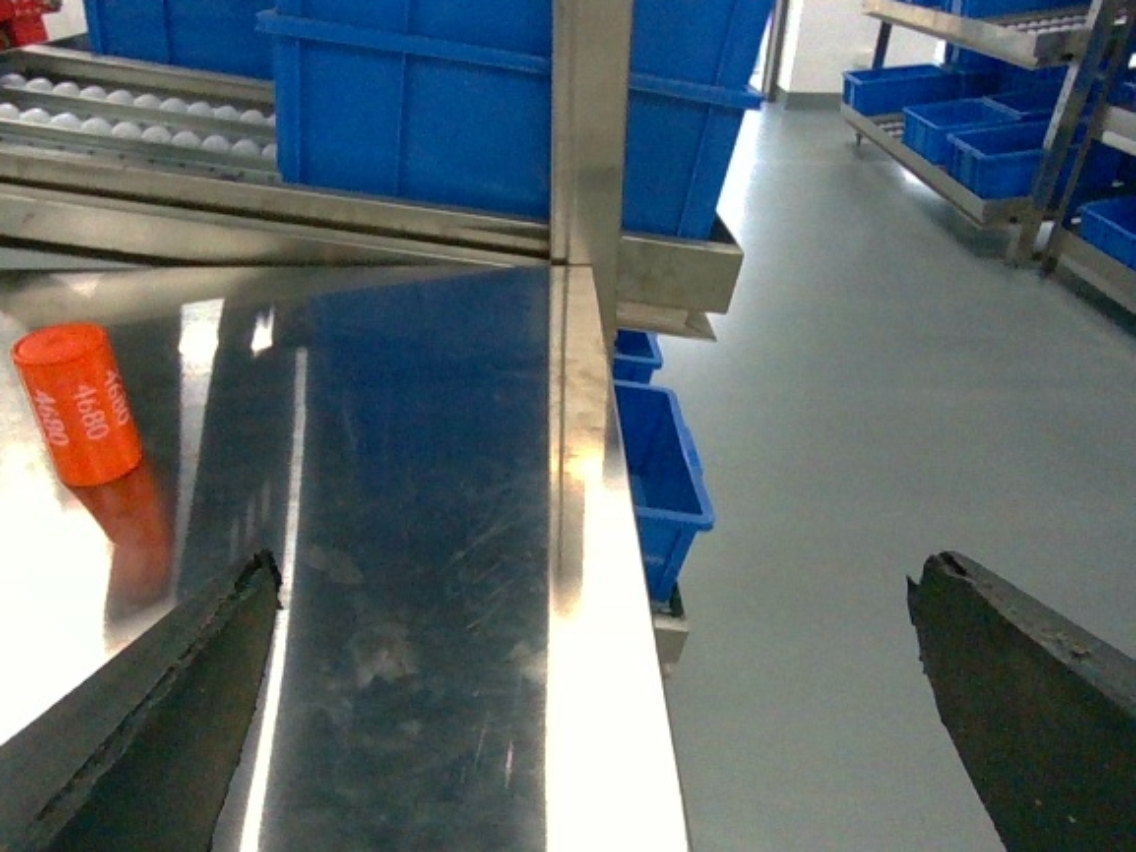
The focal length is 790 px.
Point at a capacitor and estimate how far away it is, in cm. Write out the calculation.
Pixel: (79, 406)
Edge pixels: (53, 324), (106, 483)
Span in the image = √((106 - 53)² + (483 - 324)²) = 168 px
Actual span ≈ 9.2 cm
Depth = focal length · actual span / span in the image = 790 · 9.2 / 168 = 43.3 cm
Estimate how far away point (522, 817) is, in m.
0.281
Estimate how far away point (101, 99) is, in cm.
104.2
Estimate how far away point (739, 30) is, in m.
0.709
